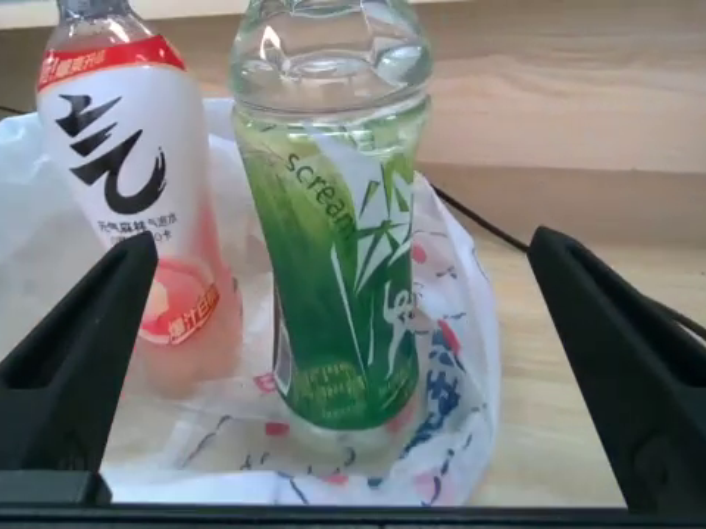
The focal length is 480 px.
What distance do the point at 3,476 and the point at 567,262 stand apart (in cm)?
10.8

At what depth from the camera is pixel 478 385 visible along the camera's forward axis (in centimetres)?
20.9

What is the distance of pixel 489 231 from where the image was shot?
0.392 m

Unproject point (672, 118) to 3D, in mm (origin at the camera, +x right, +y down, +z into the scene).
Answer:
(274, -126, 440)

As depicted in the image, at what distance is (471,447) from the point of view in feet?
0.615

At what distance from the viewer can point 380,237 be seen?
169 millimetres

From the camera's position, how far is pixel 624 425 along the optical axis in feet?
0.294

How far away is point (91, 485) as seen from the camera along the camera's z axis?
0.192 feet

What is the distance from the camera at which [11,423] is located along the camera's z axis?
65 millimetres

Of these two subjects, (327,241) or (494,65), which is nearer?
(327,241)

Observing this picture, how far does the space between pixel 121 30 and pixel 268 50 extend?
0.076 meters

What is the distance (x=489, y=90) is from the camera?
454 millimetres

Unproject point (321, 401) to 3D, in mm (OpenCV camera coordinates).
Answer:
(-14, 60, 211)

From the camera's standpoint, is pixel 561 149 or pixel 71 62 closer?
pixel 71 62

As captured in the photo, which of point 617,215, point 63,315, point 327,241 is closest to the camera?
point 63,315

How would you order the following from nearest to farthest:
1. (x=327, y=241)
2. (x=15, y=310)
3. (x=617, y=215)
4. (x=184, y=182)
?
1. (x=327, y=241)
2. (x=184, y=182)
3. (x=15, y=310)
4. (x=617, y=215)

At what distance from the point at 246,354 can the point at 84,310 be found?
199mm

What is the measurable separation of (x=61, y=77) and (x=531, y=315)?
277mm

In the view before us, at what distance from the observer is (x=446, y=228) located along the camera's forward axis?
28.4cm

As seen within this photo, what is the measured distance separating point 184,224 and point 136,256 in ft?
0.365

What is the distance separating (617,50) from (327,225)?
37.9 cm

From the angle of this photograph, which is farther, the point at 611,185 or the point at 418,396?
the point at 611,185

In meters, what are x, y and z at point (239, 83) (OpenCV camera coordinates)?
(-0.036, -0.057, 0.150)
